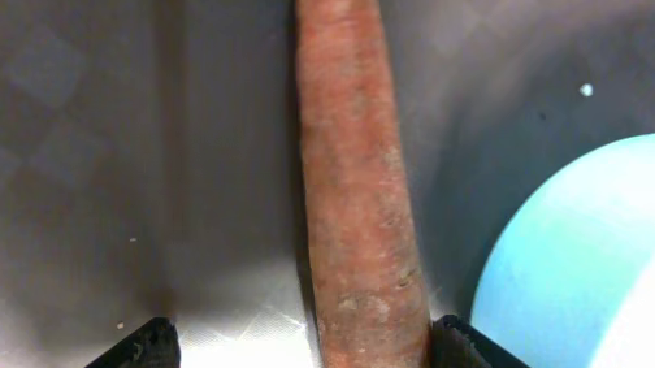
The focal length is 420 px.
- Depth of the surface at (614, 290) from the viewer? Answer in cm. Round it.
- Approximately 8 cm.
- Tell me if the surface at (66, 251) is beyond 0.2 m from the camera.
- Nope
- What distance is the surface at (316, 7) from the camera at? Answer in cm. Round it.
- Looks like 8 cm.
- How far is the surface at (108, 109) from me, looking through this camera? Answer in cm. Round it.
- 8 cm or so.
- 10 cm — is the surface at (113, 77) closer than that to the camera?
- Yep
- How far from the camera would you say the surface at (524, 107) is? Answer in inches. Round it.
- It's 4 in away.
